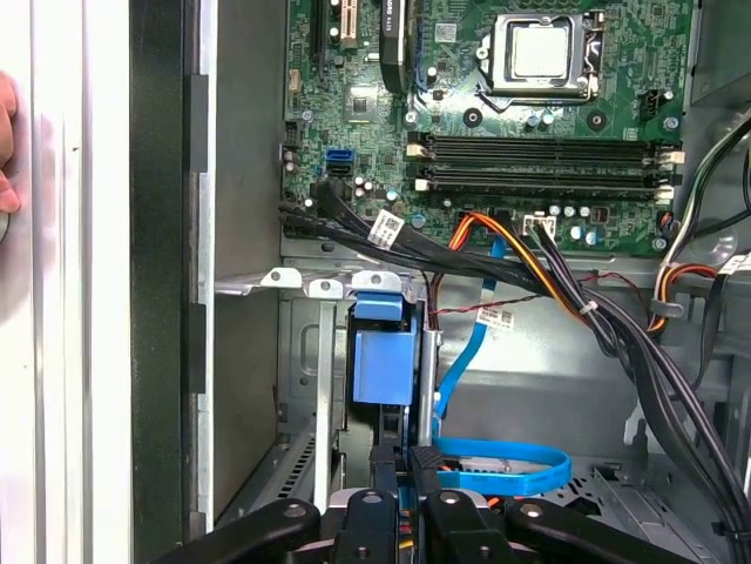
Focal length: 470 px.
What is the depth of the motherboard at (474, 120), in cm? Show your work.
Real size ≈ 24.7 cm
Opposite edges: (285, 114), (680, 128)
Size in the image = √((680 - 285)² + (128 - 114)²) = 395 px
Distance from the camera = focal length · real size / size in the image = 470 · 24.7 / 395 = 29.4 cm
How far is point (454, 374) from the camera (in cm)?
26.6
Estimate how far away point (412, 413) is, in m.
0.180
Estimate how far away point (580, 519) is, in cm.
10.4
